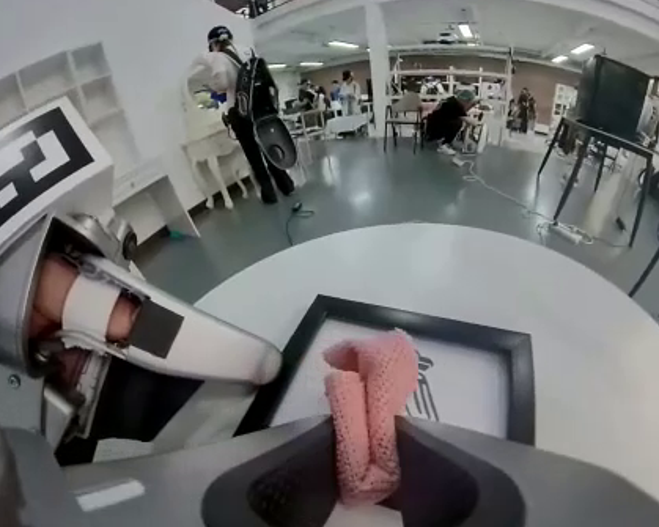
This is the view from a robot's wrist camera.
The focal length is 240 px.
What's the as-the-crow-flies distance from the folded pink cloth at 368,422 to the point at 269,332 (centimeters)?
12.9 cm
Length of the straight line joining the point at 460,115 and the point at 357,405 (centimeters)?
364.9 cm
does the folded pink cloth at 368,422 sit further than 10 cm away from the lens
no
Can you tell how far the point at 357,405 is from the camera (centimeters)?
7.6 cm
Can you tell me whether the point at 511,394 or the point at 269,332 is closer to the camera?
the point at 511,394
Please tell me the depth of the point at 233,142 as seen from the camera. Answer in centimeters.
239.0 cm
